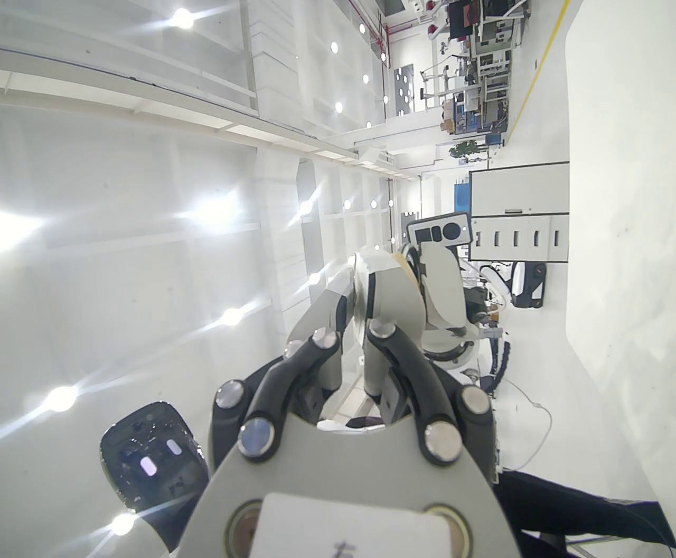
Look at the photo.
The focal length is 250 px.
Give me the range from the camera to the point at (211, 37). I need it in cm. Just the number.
298.8
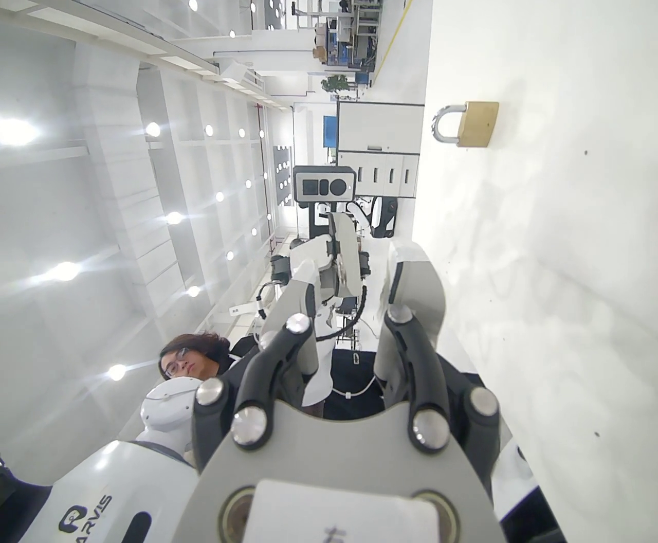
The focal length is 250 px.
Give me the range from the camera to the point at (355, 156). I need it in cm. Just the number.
226.8
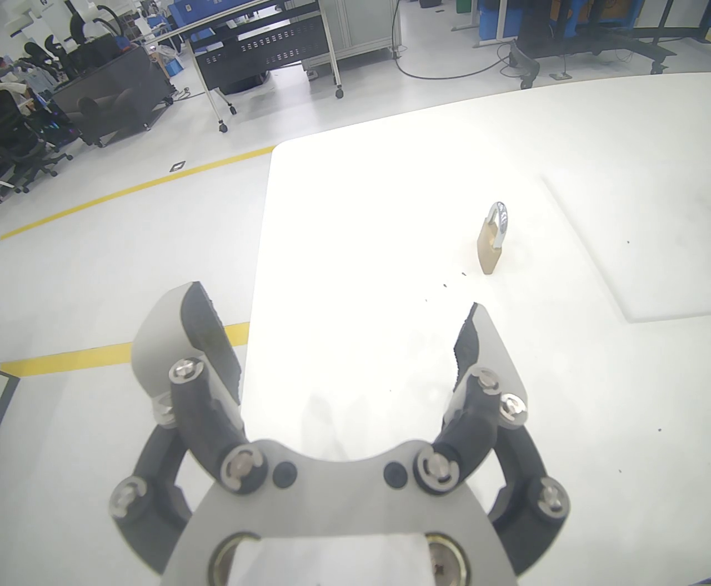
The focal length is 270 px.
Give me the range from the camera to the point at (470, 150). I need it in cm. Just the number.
36.4
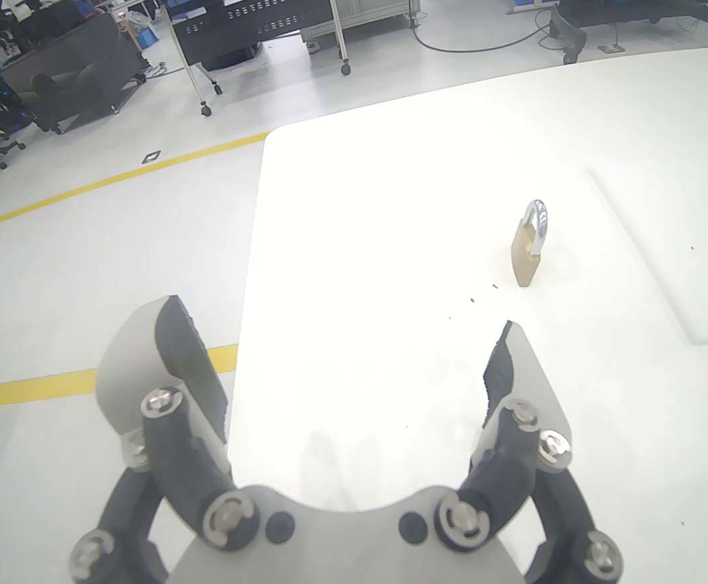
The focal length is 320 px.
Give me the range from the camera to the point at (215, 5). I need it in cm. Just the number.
204.5
